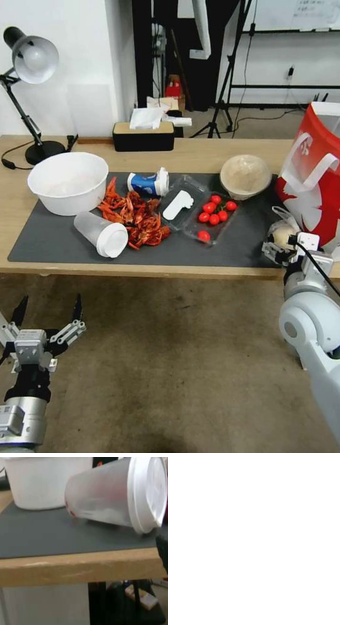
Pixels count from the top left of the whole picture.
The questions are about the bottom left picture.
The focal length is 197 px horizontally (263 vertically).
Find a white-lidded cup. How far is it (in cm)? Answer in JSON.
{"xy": [117, 491], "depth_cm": 25.5}
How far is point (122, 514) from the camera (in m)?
0.262
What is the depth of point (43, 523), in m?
0.359
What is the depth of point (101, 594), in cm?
132.9
